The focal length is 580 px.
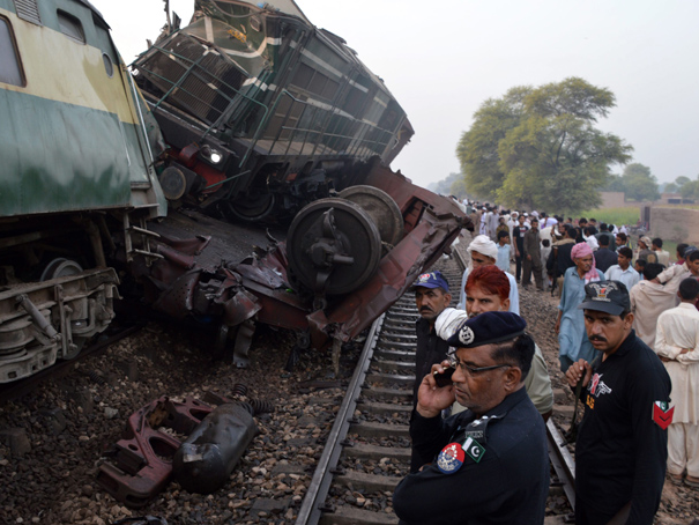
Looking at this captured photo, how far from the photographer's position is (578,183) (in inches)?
1552

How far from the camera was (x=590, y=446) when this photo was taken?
2940 millimetres

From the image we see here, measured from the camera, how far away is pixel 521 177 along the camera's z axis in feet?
139

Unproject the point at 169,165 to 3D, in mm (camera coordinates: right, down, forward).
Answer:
(-2746, -1469, 8747)

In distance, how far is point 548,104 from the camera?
45.8 meters

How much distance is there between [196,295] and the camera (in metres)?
6.39

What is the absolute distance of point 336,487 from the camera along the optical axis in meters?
4.25

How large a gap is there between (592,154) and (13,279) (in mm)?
41033

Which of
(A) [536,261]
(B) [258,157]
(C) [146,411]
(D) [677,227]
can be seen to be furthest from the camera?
(D) [677,227]

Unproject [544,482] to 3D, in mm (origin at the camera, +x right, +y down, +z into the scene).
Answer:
(649, 733, 1974)

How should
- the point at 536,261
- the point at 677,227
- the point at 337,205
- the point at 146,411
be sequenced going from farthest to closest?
the point at 677,227 → the point at 536,261 → the point at 337,205 → the point at 146,411

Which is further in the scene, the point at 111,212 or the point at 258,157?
the point at 258,157

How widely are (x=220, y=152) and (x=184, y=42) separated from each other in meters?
2.28

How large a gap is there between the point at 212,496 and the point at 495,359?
2881mm

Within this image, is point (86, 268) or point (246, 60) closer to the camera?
point (86, 268)

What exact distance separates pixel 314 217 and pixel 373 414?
2.49 metres

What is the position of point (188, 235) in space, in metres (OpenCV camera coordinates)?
(-2.28, -0.39, 8.16)

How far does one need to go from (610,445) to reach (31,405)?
449 cm

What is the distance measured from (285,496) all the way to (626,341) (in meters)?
2.50

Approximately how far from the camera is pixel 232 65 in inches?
368

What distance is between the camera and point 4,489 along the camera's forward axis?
3877 millimetres

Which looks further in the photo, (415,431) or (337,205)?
(337,205)

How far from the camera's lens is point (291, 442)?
194 inches
